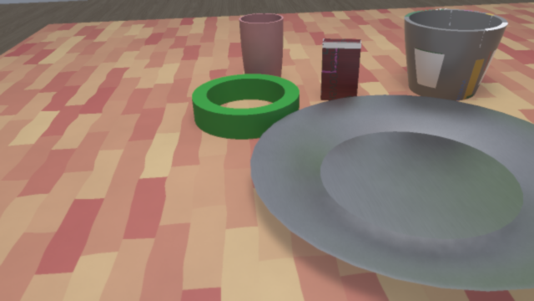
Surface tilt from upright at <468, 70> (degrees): 11
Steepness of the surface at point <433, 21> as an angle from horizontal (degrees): 81
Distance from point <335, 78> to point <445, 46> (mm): 108
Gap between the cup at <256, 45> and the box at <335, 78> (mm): 50
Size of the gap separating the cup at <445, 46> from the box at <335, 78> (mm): 51
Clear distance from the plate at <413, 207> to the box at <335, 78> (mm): 25
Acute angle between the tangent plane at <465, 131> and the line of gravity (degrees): 72
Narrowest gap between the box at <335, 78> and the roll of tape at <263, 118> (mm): 30
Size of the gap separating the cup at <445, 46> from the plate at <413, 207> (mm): 33
